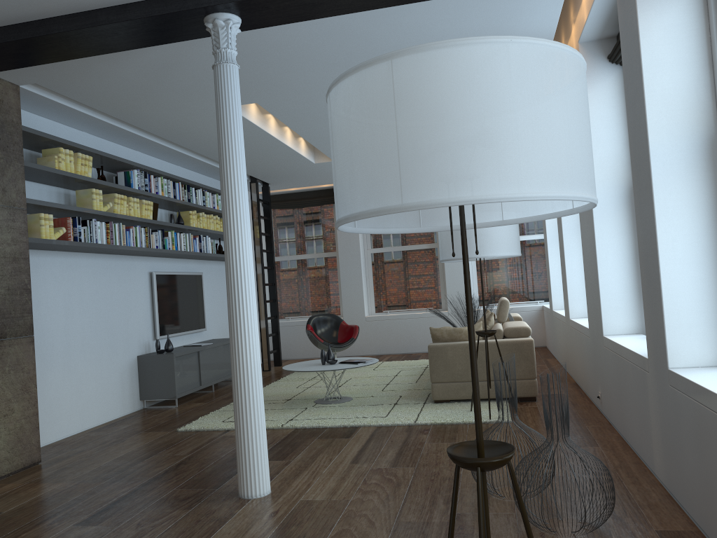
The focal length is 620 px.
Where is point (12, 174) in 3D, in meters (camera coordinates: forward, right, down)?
(4.81, -2.68, -0.74)

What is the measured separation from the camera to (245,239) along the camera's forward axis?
3.73m

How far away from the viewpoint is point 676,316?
3.09 meters

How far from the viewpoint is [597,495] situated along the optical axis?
3.29 meters

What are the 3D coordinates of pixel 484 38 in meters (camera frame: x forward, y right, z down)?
(1.37, 0.28, -0.51)

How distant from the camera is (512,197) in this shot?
1361 mm

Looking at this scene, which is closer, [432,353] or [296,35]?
[296,35]

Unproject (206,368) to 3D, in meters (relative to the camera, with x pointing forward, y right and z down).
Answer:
(7.72, -1.89, 1.23)

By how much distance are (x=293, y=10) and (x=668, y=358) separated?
2871 mm

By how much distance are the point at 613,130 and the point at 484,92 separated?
12.9 ft

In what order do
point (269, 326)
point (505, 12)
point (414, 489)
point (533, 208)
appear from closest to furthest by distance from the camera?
1. point (533, 208)
2. point (414, 489)
3. point (505, 12)
4. point (269, 326)

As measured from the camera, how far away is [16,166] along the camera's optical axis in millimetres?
4862

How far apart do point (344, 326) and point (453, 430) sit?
4.64 m

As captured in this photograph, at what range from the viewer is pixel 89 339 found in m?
6.22

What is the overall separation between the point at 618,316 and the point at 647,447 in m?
1.39

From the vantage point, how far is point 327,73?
5.21 m

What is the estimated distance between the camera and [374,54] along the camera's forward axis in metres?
4.85

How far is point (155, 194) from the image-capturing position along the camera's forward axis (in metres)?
6.90

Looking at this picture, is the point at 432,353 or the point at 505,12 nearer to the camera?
the point at 505,12

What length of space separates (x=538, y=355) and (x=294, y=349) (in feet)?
13.9

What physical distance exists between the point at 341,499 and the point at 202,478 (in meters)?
1.12

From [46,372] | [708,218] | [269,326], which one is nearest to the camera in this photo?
[708,218]

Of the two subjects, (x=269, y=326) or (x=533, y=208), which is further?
(x=269, y=326)
